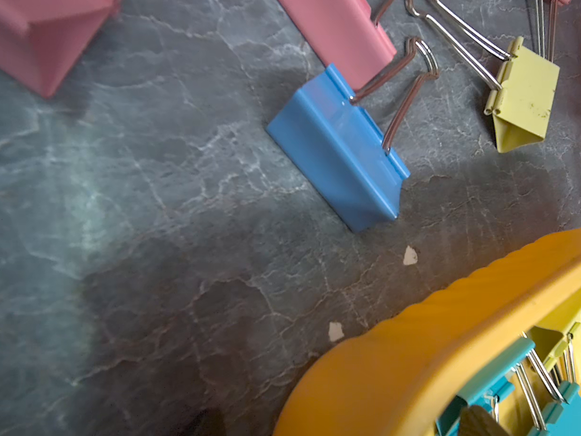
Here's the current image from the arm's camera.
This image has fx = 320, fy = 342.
range to point (233, 173): 0.11m
farther one between point (315, 164) and point (545, 201): Point (545, 201)
nearest to cam (point (64, 34)|point (285, 165)): Point (64, 34)
point (319, 84) z distance from camera: 0.11m
point (53, 221) observed depth: 0.09m
